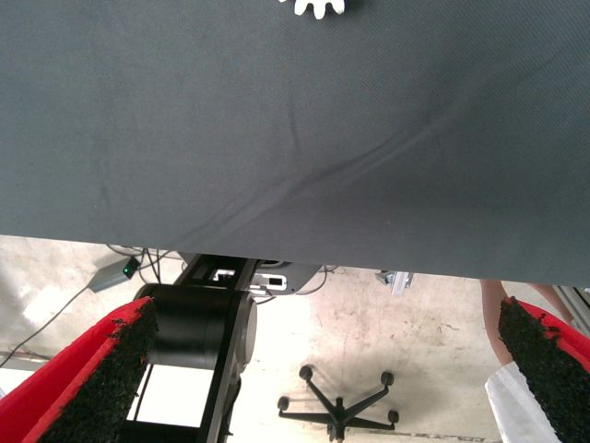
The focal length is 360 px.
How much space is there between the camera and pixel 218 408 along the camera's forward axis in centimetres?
43.0

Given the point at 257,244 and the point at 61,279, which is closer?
the point at 257,244

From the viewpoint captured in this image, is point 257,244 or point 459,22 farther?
point 257,244

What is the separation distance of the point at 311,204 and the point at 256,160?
4.2 centimetres

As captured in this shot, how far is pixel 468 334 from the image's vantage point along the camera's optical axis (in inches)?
65.18

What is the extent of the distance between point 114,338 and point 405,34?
0.539ft

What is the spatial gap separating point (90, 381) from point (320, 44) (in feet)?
0.521

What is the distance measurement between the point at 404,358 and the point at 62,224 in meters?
1.841

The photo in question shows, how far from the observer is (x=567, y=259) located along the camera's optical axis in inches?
8.91

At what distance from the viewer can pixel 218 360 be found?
1.546 ft

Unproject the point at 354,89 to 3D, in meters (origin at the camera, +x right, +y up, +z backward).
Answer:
(0.028, 0.069, -0.176)

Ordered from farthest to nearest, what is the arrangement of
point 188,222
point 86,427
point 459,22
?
point 188,222 > point 459,22 > point 86,427

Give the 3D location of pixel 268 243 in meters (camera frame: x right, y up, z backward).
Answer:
(-0.019, -0.010, -0.238)

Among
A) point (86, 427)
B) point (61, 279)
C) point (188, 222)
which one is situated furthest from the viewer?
point (61, 279)

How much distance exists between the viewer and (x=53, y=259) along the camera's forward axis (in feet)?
4.982

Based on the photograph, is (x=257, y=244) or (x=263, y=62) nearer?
(x=263, y=62)

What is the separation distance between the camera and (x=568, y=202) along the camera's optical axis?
0.202 metres

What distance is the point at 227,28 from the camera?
164mm

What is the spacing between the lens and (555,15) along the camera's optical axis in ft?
0.491

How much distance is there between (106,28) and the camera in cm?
16.7

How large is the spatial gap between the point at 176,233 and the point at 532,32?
22.2cm

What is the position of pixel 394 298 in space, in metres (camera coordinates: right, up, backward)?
(0.423, -0.306, -1.551)

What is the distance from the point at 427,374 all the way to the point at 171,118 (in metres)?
2.026
